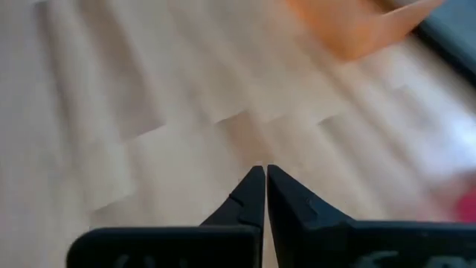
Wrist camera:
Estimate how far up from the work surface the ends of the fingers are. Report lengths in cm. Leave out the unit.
10.0
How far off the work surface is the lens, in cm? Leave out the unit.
20.5
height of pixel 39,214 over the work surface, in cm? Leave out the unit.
0.0
